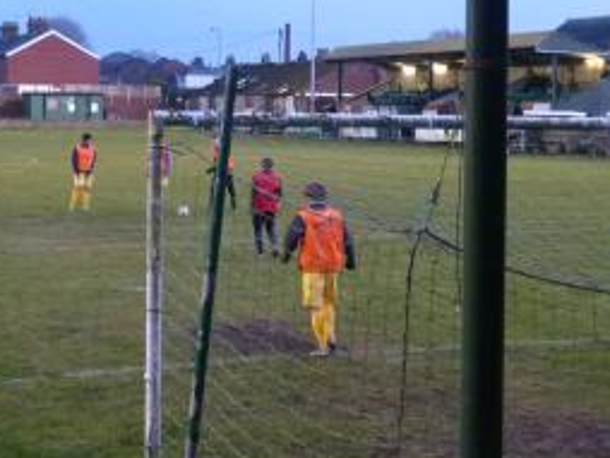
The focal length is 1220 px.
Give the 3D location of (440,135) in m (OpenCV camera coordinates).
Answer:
(0.84, -0.58, 7.48)

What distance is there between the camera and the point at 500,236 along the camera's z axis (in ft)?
7.34

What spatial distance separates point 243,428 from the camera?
376 inches

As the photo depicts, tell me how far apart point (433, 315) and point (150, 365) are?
8764 millimetres

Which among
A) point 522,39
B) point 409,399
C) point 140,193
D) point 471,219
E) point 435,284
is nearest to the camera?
point 471,219

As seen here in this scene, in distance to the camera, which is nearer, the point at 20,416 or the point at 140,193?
the point at 20,416

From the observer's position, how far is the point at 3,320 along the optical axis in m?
13.9

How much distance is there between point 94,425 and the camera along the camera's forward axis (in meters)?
9.59

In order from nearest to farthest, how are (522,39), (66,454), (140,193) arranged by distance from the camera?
(66,454) < (140,193) < (522,39)

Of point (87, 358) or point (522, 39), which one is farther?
point (522, 39)

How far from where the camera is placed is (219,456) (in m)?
8.88

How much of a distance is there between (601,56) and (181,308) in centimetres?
3953

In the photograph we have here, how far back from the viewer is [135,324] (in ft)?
44.9

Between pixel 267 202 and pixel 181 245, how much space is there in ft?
6.43

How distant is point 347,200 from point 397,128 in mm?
15602

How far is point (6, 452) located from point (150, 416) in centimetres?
288

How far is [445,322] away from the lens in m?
14.4

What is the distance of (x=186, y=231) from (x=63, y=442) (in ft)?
36.8

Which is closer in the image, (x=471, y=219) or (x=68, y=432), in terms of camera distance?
(x=471, y=219)

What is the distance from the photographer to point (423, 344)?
1317 cm

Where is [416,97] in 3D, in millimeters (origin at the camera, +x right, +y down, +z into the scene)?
(4019, -4754, 43570)

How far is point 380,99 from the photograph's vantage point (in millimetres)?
41137

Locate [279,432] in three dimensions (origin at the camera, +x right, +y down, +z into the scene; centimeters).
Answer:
(-19, 155, 944)
